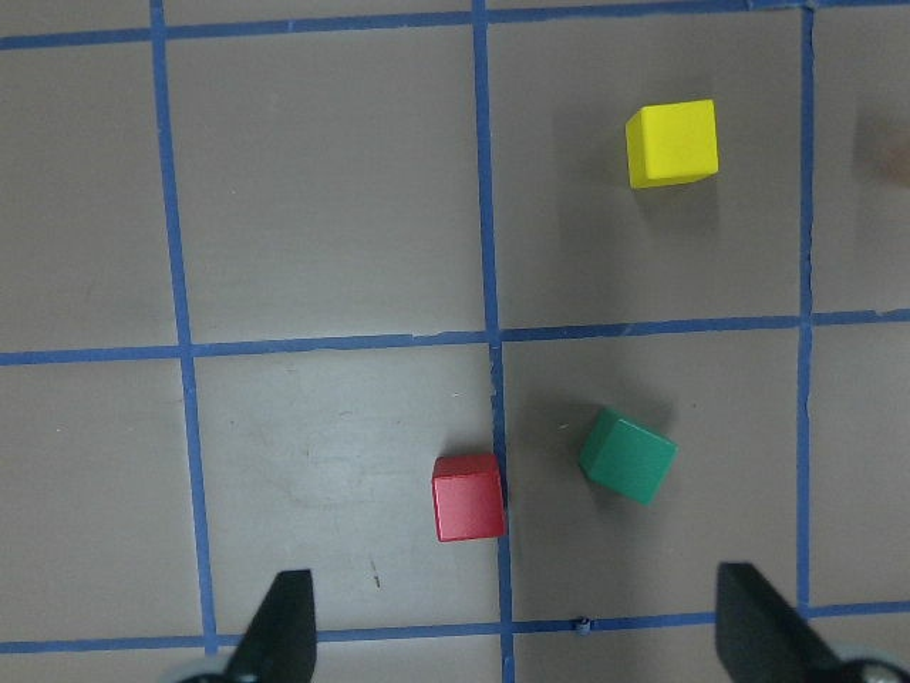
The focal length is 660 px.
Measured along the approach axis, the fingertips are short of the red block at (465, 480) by 30 cm.
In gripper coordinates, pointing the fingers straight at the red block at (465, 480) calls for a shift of 1 cm to the left and 7 cm down.
